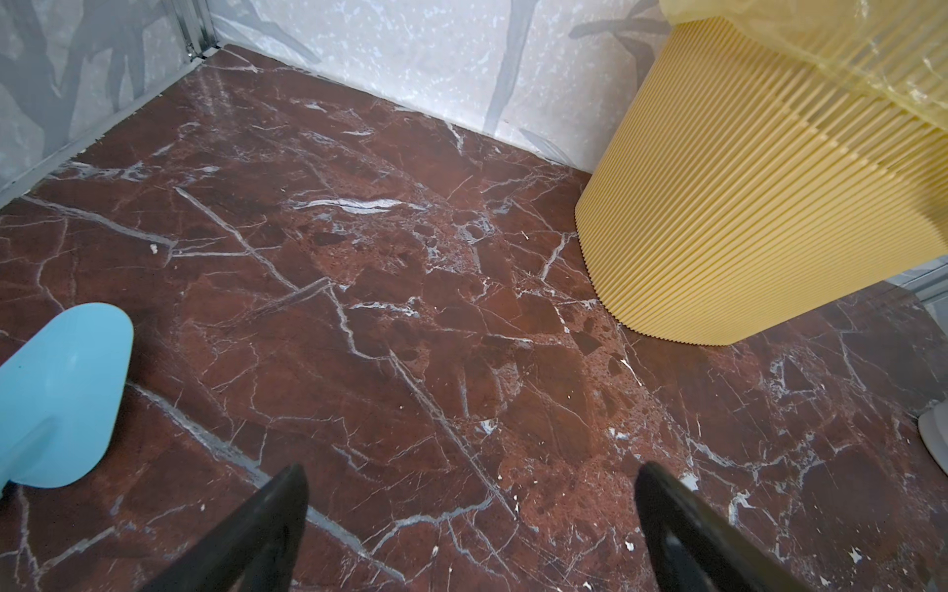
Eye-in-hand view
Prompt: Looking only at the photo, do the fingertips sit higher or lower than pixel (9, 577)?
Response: In the photo, the fingertips appear higher than pixel (9, 577).

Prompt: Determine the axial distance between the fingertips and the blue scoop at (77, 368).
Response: 3.6 in from the fingertips.

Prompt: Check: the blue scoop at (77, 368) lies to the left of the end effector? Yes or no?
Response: yes

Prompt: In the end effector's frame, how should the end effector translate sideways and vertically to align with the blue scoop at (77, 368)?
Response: It's 8.7 in left and 1.2 in down in the gripper's frame.

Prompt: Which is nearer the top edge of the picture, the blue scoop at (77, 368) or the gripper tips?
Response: The blue scoop at (77, 368) is closer to the top edge than the gripper tips.

